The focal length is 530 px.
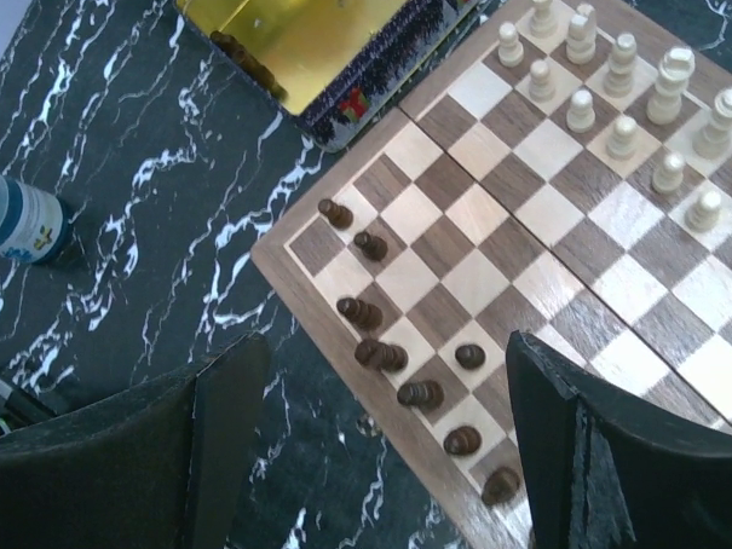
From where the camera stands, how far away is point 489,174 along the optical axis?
0.317m

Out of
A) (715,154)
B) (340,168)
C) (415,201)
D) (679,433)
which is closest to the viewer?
(679,433)

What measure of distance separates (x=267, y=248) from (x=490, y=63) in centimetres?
19.1

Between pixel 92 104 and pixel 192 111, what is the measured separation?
0.116 m

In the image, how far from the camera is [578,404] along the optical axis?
86 millimetres

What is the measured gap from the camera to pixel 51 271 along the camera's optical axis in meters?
0.473

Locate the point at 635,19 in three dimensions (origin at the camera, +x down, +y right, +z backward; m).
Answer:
(-0.155, 0.164, -0.306)

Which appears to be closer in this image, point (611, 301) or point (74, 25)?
point (611, 301)

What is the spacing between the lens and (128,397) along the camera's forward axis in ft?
0.321

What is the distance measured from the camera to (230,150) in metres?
0.429

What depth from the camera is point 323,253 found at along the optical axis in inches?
13.72

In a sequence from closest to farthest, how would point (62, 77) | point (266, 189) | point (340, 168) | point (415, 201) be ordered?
point (415, 201) → point (340, 168) → point (266, 189) → point (62, 77)

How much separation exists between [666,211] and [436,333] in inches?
5.73

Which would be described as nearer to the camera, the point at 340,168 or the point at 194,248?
the point at 340,168

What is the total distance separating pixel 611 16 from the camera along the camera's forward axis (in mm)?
311

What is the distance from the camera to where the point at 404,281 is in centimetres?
32.3

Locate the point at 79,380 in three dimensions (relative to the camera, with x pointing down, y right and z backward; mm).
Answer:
(84, -227, -434)

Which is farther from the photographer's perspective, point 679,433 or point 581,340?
point 581,340

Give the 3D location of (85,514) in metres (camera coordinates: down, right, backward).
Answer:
(0.030, -0.035, -0.069)

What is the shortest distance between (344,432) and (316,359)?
5.2 cm

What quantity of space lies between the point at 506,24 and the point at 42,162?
1.416ft

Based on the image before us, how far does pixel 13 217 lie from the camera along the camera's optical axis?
436 mm

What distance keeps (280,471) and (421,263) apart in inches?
6.63
